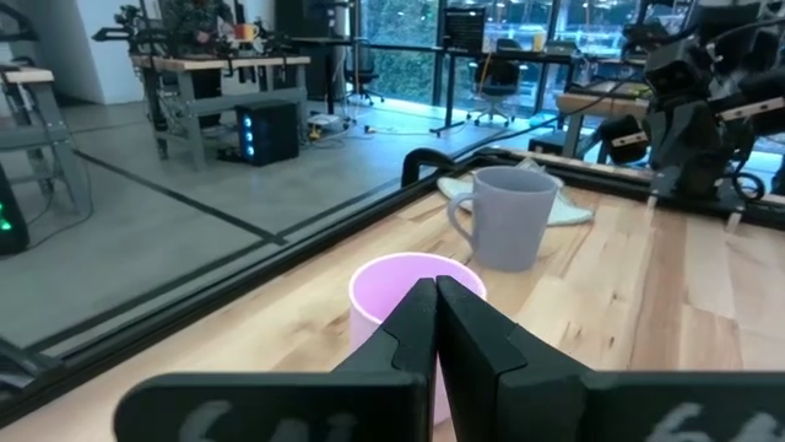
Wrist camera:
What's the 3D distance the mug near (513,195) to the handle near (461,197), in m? 0.057 metres.
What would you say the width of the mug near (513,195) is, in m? 0.102 metres.
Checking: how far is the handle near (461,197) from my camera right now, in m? 0.427 metres.
